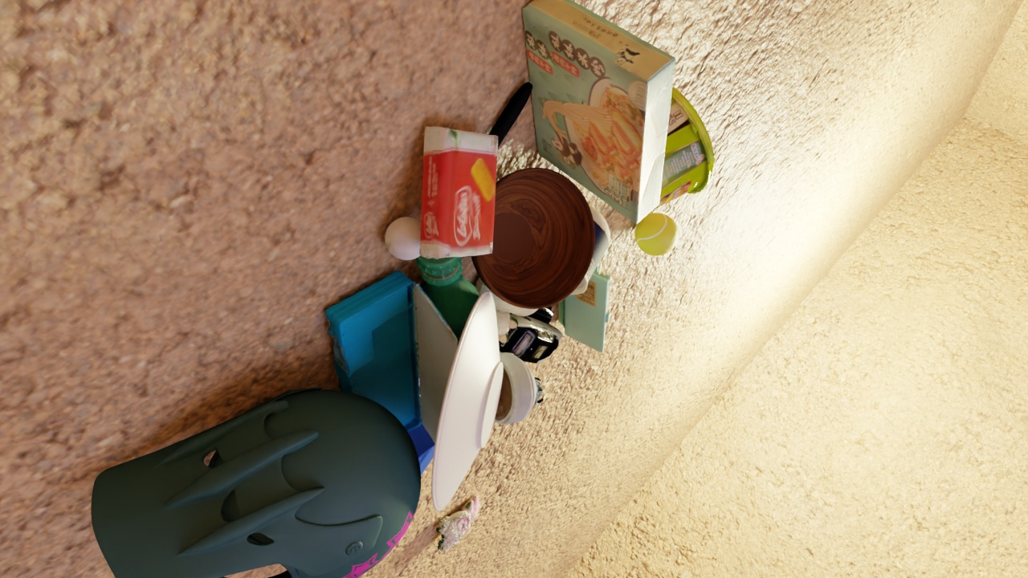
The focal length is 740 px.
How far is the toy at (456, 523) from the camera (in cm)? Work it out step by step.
Edge pixels: (476, 496), (439, 550)
Physical span parallel to the image plane ≈ 11.9 cm
Span in the image = √((476 - 439)² + (550 - 496)²) = 65 px
Distance = focal length × physical span / span in the image = 740 × 11.9 / 65 = 135.5 cm
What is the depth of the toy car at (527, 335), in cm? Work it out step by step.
Edge pixels: (506, 335), (562, 335)
Physical span parallel to the image plane ≈ 7.5 cm
Span in the image = 562 - 506 = 56 px
Distance = focal length × physical span / span in the image = 740 × 7.5 / 56 = 99.1 cm
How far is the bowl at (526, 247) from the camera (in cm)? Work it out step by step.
Edge pixels: (534, 168), (534, 308)
Physical span parallel to the image plane ≈ 15.1 cm
Span in the image = 308 - 168 = 140 px
Distance = focal length × physical span / span in the image = 740 × 15.1 / 140 = 79.8 cm
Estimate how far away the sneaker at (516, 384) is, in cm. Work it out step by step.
Edge pixels: (510, 353), (504, 425)
Physical span parallel to the image plane ≈ 9.2 cm
Span in the image = √((510 - 504)² + (425 - 353)²) = 72 px
Distance = focal length × physical span / span in the image = 740 × 9.2 / 72 = 94.6 cm
